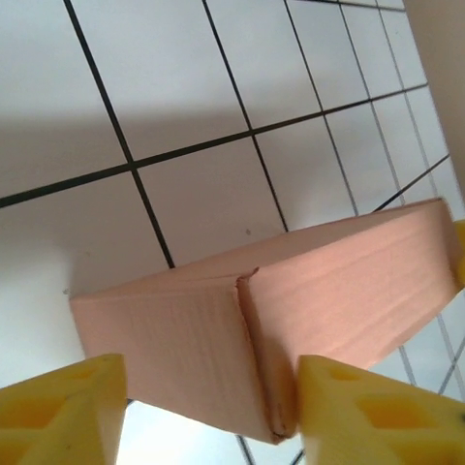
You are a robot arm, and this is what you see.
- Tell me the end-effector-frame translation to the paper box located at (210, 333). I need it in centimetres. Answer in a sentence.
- It needs 0.0 centimeters to the right, 0.5 centimeters up and 0.9 centimeters forward.
